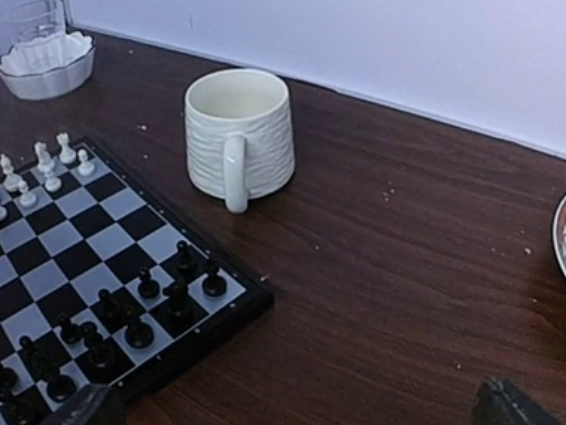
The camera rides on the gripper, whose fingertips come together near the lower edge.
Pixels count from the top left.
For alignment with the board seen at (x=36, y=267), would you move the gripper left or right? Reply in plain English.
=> With the gripper as reference, the board seen at (x=36, y=267) sits to the left.
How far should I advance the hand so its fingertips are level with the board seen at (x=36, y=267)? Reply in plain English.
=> The approach depth from the fingertips to the board seen at (x=36, y=267) is about 0.225 m.
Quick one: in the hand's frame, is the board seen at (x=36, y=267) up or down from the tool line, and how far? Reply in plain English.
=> In the end effector's frame, the vertical correction needed to align with the board seen at (x=36, y=267) is 0.144 m down.
